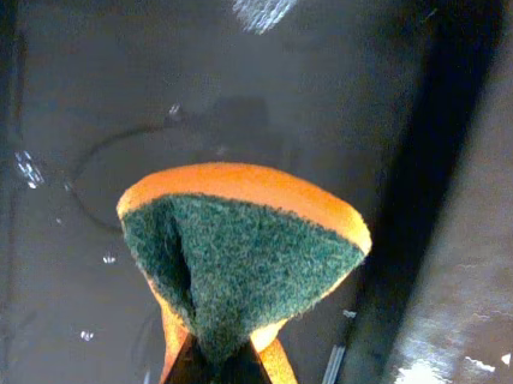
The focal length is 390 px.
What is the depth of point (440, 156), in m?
0.166
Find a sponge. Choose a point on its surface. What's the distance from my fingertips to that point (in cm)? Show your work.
Where the fingertips would meet: pixel (218, 350), depth ~ 9.5 cm
Sponge: pixel (249, 243), depth ~ 8.1 cm
Forward = object depth - fingertip depth = 8.1 - 9.5 = -1.4 cm
Right of the fingertips ~ 0.7 cm
Down from the fingertips ~ -2.7 cm
Straight-line distance = sqrt(forward**2 + right**2 + down**2) = sqrt((-1.4)**2 + 0.7**2 + (-2.7)**2) = 3.1 cm
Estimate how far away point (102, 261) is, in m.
0.182
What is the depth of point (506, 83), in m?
0.163
